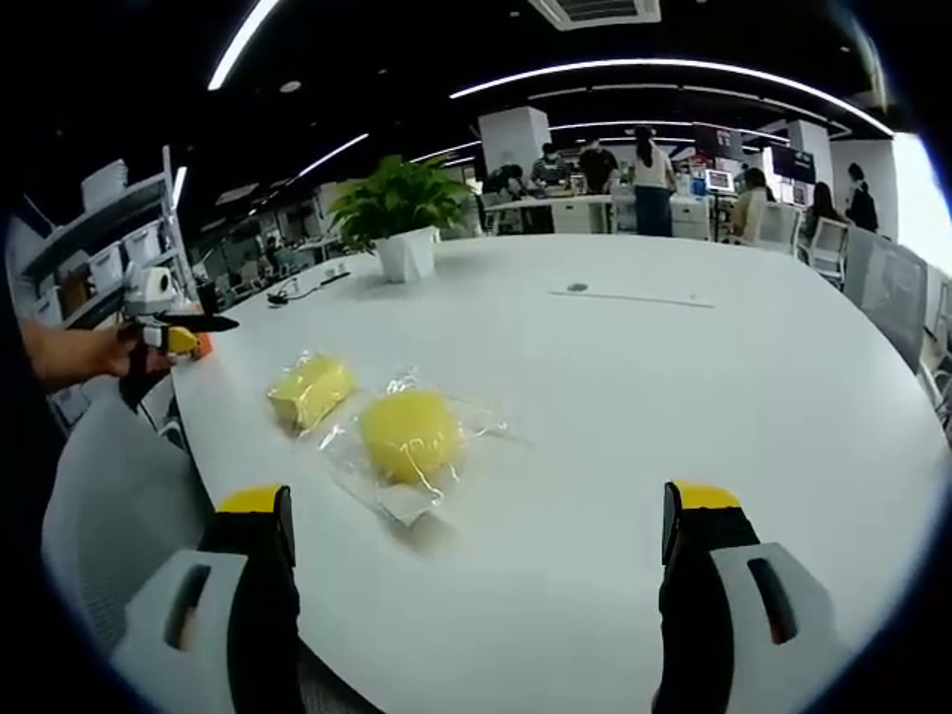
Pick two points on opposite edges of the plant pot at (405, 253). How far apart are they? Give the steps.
Physical span: about 13.5 cm
Opposite edges: (381, 263), (432, 252)
Span in pixels = sqrt((432 - 381)^2 + (263 - 252)^2) = 52 px
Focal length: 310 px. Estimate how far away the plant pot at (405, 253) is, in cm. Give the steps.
Distance = focal length * physical span / span in pixels = 310 * 13.5 / 52 = 80.5 cm
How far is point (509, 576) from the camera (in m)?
0.152
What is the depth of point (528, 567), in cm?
15.5
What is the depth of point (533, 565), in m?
0.155
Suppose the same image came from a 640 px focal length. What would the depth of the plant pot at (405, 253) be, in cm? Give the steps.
Distance = focal length * physical span / span in pixels = 640 * 13.5 / 52 = 166.2 cm
